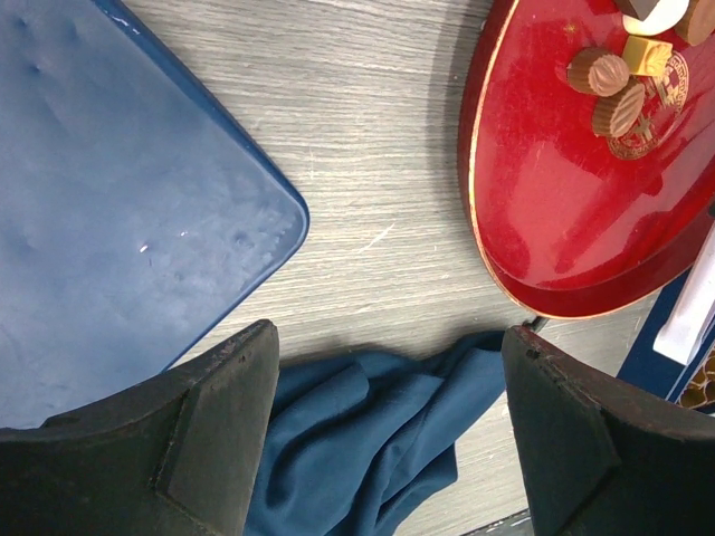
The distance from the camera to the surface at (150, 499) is 7.4 centimeters.
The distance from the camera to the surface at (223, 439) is 10.3 centimeters.
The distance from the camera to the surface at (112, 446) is 6.5 centimeters.
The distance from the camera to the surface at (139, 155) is 20.0 centimeters.
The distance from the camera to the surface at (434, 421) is 33.0 centimeters.
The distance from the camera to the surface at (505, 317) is 35.5 centimeters.
